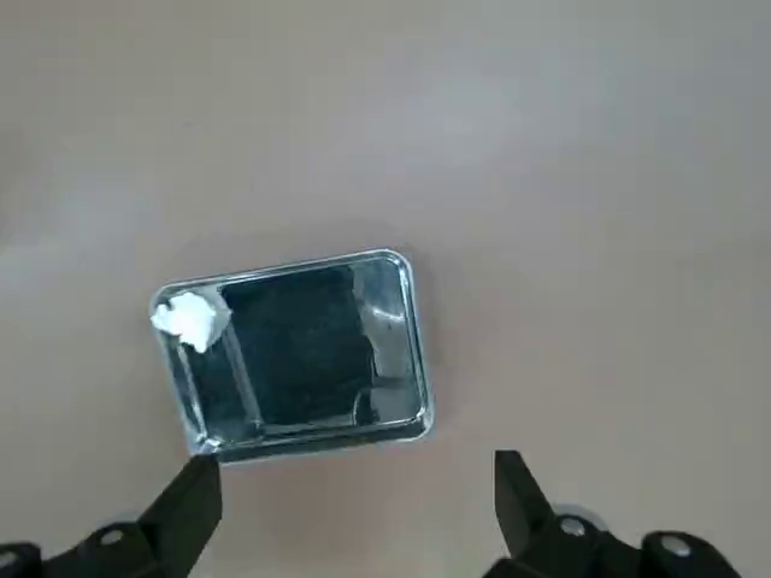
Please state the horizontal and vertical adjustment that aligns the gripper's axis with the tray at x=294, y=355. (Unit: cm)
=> Left 8.8 cm, down 5.0 cm
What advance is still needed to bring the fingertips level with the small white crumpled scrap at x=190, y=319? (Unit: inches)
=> 12.6 in
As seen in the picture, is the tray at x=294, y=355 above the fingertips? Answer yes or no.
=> Yes
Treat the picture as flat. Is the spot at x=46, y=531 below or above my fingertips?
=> Below
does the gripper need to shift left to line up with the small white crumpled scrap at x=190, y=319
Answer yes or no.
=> Yes
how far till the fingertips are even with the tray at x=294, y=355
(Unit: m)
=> 0.322 m
